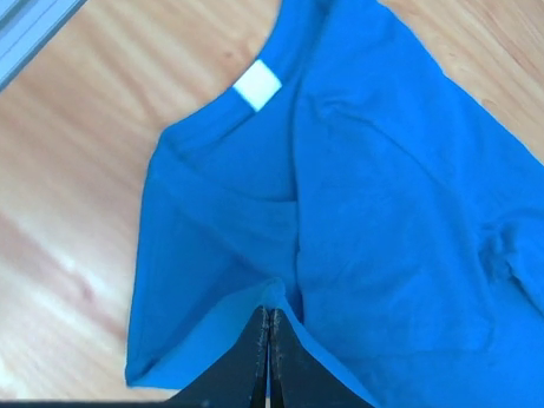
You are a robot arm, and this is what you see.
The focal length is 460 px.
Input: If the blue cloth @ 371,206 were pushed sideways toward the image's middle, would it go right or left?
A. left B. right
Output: A
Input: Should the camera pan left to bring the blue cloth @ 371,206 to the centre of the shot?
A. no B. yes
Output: A
